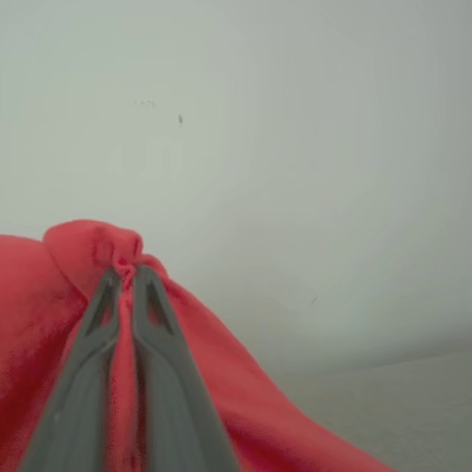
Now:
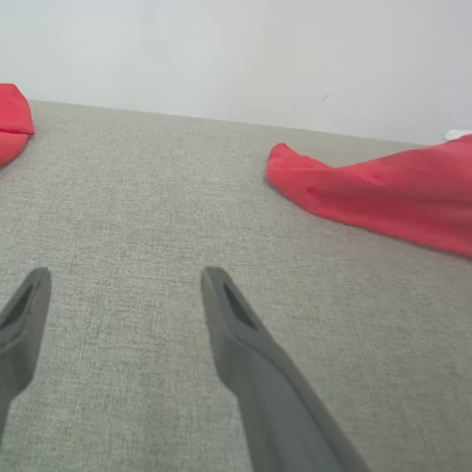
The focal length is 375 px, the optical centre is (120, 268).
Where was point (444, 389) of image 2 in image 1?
out of view
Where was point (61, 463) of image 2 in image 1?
out of view
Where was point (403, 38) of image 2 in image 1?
[386, 254]
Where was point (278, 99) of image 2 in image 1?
[268, 334]
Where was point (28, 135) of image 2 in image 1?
out of view
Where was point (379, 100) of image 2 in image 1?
[375, 311]
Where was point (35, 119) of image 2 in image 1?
out of view
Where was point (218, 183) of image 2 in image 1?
out of view
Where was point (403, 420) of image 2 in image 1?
out of view
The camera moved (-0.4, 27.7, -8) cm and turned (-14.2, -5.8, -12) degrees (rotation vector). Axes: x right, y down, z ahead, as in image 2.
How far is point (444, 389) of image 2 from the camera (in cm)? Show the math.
Match in image 1: out of view, so can't triangulate
Depth ≈ 17.6 cm
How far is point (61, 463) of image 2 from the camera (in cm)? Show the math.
Match in image 1: out of view, so can't triangulate
Depth ≈ 15.1 cm
